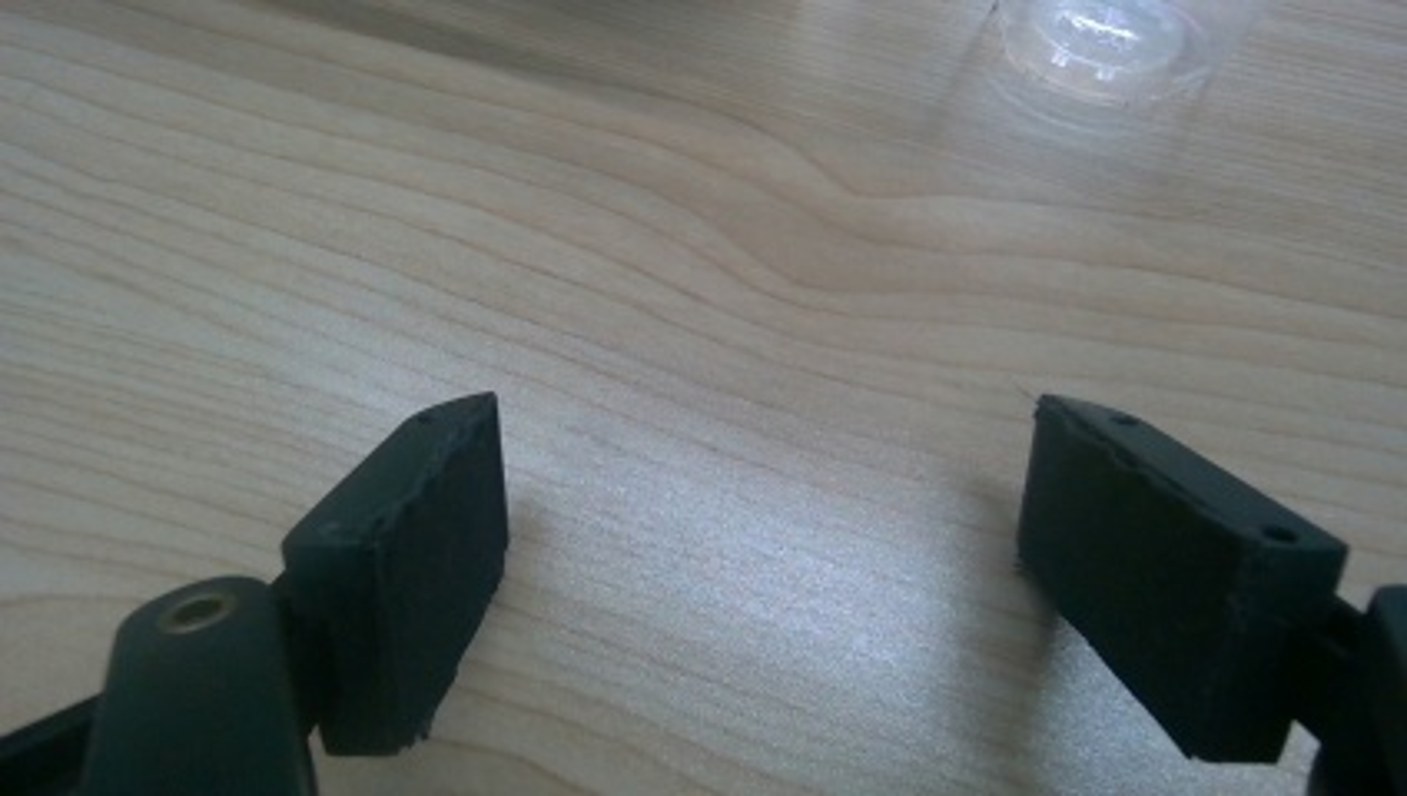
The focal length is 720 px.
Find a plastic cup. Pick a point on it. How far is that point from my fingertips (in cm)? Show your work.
Where the fingertips would meet: pixel (759, 439), depth ≈ 11.2 cm
Plastic cup: pixel (1126, 54), depth ≈ 15.6 cm
Ahead = object depth − fingertip depth = 15.6 − 11.2 = 4.4 cm
Right of the fingertips ≈ 8.3 cm
Down from the fingertips ≈ -8.1 cm
Distance = √(ahead² + right² + down²) = √(4.4² + 8.3² + (-8.1)²) = 12.4 cm
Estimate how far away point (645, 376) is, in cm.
11.9
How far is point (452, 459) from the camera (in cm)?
7.5
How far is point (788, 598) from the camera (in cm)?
10.1
